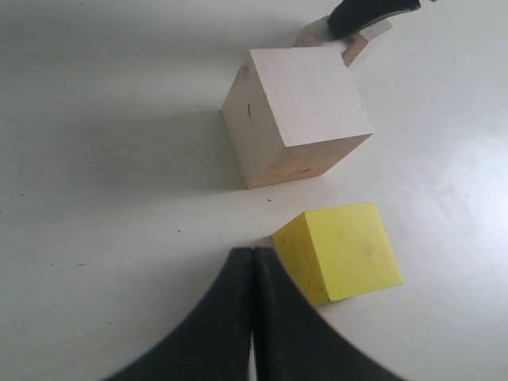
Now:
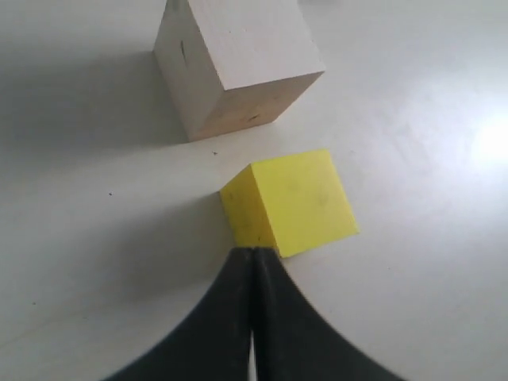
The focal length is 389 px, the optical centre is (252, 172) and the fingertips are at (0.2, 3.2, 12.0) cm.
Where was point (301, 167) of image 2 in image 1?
[349, 217]
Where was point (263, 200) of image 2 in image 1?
[314, 245]
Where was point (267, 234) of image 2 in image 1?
[317, 278]
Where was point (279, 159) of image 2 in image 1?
[330, 209]
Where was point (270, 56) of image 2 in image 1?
[325, 119]
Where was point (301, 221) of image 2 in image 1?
[348, 268]
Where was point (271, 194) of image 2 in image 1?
[322, 241]
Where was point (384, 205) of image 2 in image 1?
[427, 261]
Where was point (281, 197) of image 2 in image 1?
[331, 244]
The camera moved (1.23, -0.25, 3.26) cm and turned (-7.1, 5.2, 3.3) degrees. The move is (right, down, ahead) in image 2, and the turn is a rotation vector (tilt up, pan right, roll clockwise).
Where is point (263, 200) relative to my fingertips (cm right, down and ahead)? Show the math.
In image 1: (314, 245)
Lens distortion: small
Corrected for the turn = (314, 245) rotated by (7.1, -5.2, -3.3) degrees = (280, 193)
Parallax in x = 280 - 263 = 17 px
Pixels from centre = 280 - 252 = 28 px
Depth = (focal length * move right - pixels from centre * move ahead) / parallax = (389 * 1.23 - 28 * 3.26) / 17 = (478.47 - 91.28) / 17 = 387.19 / 17 = 22.8 cm
Right of the camera = (x - centre x) * depth / focal length = (263 - 252) * 22.8 / 389 = 0.6 cm
Down from the camera = (y - centre y) * depth / focal length = (200 - 172) * 22.8 / 389 = 1.6 cm
Offset = (right, down, depth) - fingertips = (0.6, 1.6, 22.8) - (0.2, 3.2, 12.0) = (0.4, -1.6, 10.8) cm
Would closing now pinch that exact spot? no
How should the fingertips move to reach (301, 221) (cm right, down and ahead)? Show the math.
In image 1: (348, 268)
Lens distortion: small
Corrected for the turn = (348, 268) rotated by (7.1, -5.2, -3.3) degrees = (313, 212)
Parallax in x = 313 - 301 = 12 px
Pixels from centre = 313 - 252 = 61 px
Depth = (focal length * move right - pixels from centre * move ahead) / parallax = (389 * 1.23 - 61 * 3.26) / 12 = (478.47 - 198.86) / 12 = 279.61 / 12 = 23.3 cm
Right of the camera = (x - centre x) * depth / focal length = (301 - 252) * 23.3 / 389 = 2.9 cm
Down from the camera = (y - centre y) * depth / focal length = (221 - 172) * 23.3 / 389 = 2.9 cm
Offset = (right, down, depth) - fingertips = (2.9, 2.9, 23.3) - (0.2, 3.2, 12.0) = (2.7, -0.3, 11.3) cm
Would closing now pinch that exact spot? no
